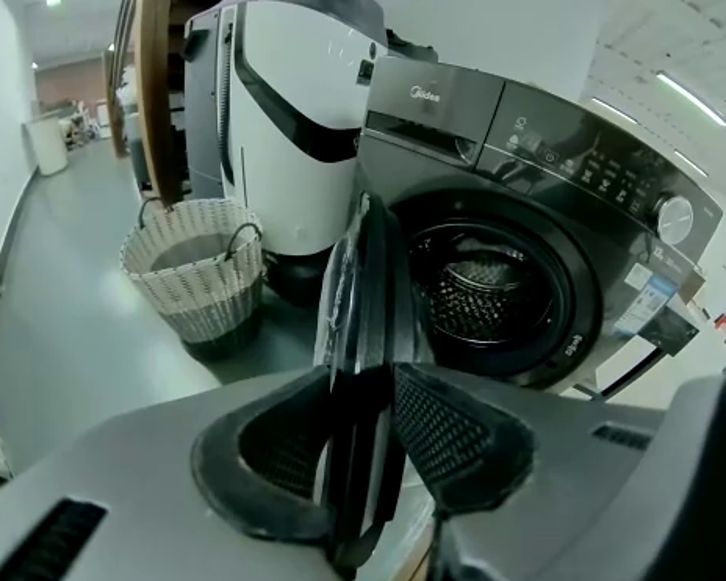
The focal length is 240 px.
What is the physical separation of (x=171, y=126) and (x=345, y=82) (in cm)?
109.2

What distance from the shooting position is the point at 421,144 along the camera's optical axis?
0.303 metres

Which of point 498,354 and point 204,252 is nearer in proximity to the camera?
point 498,354

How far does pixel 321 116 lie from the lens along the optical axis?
521 mm

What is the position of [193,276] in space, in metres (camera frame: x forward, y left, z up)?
(0.473, 0.388, 0.021)

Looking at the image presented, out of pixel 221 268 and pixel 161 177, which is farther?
pixel 161 177

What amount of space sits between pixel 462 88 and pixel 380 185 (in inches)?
7.96

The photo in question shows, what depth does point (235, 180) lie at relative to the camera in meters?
0.645

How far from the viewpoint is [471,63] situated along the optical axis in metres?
0.984

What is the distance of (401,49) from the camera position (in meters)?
0.764

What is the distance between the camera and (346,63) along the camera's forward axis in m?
0.455

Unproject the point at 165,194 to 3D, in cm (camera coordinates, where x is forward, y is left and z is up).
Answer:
(106.7, 117.3, 51.9)

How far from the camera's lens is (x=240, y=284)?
592 mm

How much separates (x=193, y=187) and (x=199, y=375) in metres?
0.728

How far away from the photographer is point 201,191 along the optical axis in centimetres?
76.7

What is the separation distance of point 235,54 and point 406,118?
1.841 ft

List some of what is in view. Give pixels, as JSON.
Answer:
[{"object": "door", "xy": [354, 273]}, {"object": "open drum", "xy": [485, 290]}]
